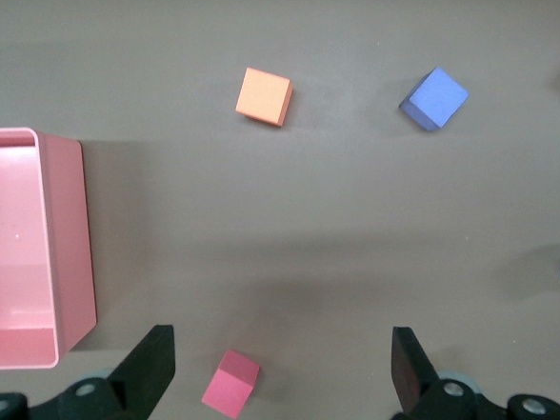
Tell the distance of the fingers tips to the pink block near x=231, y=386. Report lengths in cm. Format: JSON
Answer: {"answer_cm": 44.3}
